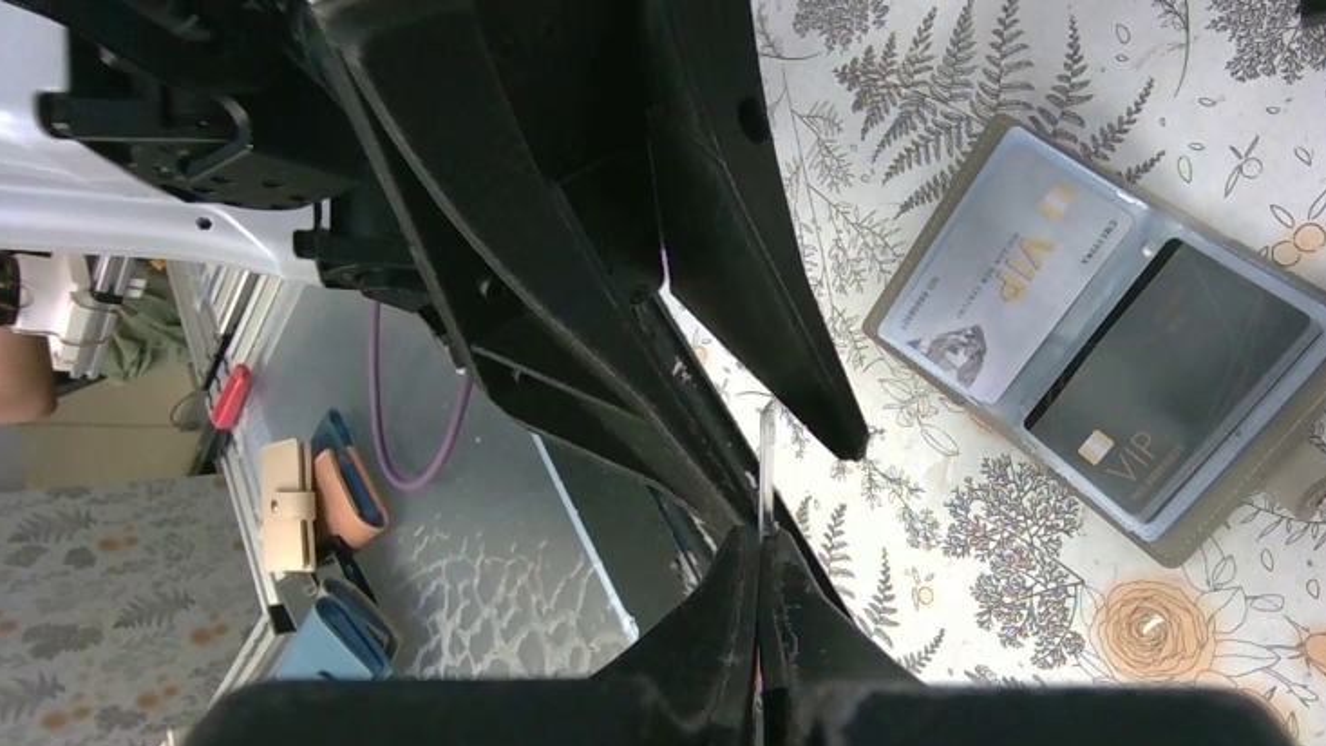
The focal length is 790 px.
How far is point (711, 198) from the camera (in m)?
0.17
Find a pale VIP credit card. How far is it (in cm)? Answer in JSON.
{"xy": [1033, 230], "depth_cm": 29.5}
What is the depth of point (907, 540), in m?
0.35
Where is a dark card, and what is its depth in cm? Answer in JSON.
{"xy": [1198, 339], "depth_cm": 26.7}
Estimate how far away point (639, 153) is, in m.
0.18
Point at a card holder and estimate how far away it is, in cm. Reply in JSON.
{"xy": [288, 502], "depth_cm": 62.0}
